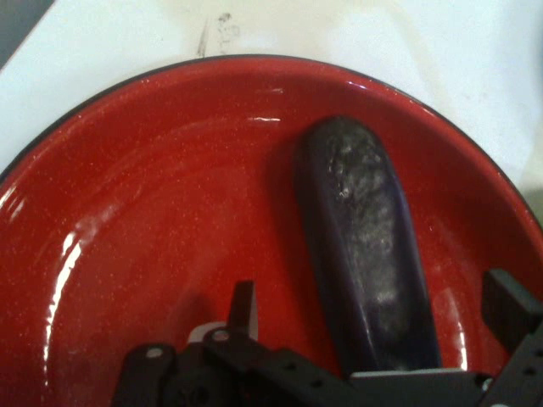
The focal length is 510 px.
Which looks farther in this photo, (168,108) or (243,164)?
(243,164)

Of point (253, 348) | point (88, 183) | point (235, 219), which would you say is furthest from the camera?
point (235, 219)

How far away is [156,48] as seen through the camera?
0.253 metres

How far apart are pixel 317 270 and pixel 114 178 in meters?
0.093

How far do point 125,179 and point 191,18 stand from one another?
0.097m

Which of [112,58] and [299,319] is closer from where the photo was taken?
[299,319]

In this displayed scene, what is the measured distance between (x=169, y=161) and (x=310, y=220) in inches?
2.68

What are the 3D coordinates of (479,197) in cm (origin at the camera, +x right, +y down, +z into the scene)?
(9.2, -0.2, 22.9)

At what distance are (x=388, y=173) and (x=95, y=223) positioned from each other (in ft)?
0.402

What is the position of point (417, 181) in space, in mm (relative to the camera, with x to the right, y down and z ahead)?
(68, -10, 240)

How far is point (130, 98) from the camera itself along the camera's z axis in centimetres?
20.3

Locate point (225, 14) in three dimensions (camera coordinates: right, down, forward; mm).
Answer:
(-24, -98, 267)

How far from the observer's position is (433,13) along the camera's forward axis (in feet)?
0.965

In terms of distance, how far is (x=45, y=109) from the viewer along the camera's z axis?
23.2 cm

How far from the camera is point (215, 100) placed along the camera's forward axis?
223 millimetres

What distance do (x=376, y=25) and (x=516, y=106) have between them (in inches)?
3.49

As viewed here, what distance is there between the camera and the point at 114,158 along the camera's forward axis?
214 mm

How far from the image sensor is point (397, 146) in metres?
0.236

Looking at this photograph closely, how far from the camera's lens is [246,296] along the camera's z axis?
0.525 feet

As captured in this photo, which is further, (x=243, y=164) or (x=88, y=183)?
(x=243, y=164)

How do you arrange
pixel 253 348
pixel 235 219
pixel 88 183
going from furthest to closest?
pixel 235 219
pixel 88 183
pixel 253 348

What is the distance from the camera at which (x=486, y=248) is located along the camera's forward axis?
23.2cm

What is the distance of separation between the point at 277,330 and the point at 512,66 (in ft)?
0.660
